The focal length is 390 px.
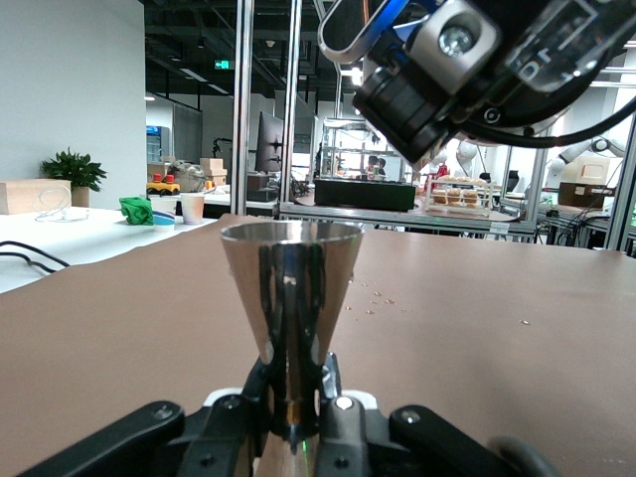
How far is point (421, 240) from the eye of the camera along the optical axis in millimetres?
1081

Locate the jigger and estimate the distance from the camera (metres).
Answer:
[291,269], 0.096 metres

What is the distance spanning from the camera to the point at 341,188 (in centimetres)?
188.2

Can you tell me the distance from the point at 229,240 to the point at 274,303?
0.02 metres

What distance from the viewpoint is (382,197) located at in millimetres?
1903

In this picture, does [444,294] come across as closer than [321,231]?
No

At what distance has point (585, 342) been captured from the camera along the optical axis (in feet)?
1.53

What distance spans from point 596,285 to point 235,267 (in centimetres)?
84.2

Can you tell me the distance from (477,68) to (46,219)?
47.84 inches

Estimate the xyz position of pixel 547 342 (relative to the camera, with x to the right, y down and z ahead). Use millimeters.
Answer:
(272, 120, 460)

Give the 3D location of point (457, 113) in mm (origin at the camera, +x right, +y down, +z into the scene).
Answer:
(77, -72, 215)

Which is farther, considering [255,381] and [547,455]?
[547,455]

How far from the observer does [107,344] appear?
379 mm

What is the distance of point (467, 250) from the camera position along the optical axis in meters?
0.98

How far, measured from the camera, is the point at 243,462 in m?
0.10

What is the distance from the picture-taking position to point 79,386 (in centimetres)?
30.7

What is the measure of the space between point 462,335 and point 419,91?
34.1cm

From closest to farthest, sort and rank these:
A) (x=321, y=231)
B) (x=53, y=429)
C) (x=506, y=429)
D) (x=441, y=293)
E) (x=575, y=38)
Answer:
(x=321, y=231) → (x=575, y=38) → (x=53, y=429) → (x=506, y=429) → (x=441, y=293)
